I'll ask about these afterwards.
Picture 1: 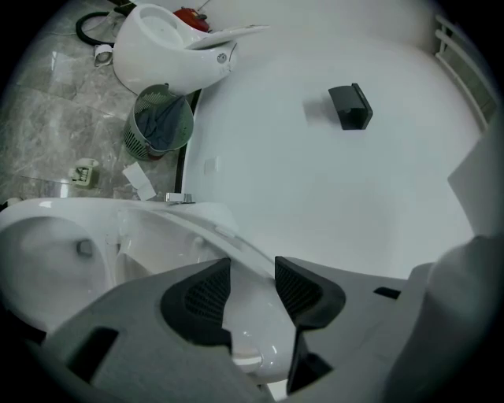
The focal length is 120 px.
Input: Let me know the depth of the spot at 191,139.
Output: about 30.3 inches
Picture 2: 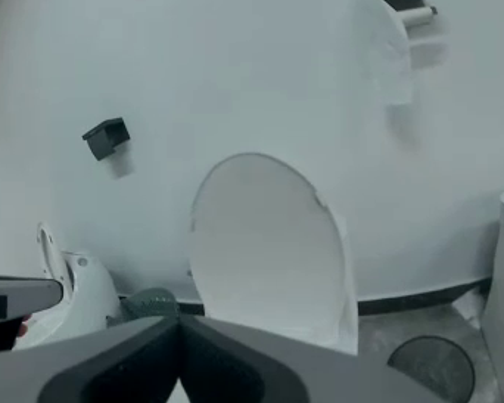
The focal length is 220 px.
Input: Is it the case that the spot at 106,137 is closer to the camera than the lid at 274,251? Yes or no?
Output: no
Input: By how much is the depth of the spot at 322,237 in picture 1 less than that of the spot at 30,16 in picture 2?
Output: 9.0 inches
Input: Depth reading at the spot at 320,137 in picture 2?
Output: about 28.1 inches
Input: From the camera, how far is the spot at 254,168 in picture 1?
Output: about 20.7 inches
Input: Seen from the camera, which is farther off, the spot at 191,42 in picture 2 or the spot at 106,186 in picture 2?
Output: the spot at 106,186 in picture 2
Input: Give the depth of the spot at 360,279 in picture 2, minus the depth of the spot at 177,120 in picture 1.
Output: 13.3 inches
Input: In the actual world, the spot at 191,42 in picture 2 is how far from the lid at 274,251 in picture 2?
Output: about 27.8 inches
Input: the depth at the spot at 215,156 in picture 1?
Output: about 25.0 inches
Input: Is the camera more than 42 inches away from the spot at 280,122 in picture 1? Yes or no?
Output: no
